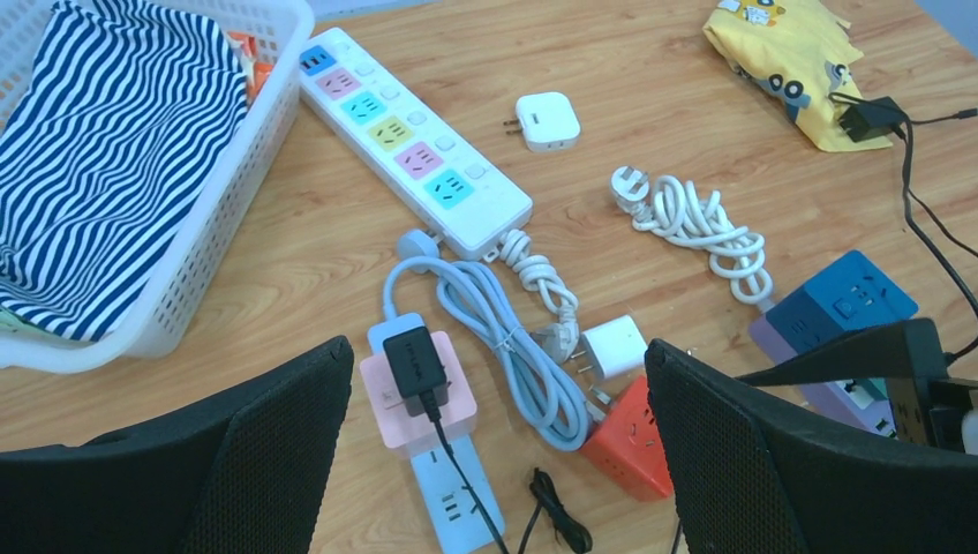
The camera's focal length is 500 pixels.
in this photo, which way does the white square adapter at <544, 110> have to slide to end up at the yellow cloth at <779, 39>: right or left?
right

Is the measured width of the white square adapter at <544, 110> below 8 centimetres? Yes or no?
yes

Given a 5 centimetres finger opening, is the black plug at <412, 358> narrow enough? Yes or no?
yes

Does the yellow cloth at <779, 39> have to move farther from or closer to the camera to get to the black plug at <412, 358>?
closer

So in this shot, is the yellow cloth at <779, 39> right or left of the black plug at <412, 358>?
right

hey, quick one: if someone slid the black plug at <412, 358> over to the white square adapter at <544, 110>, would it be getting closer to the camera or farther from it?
farther

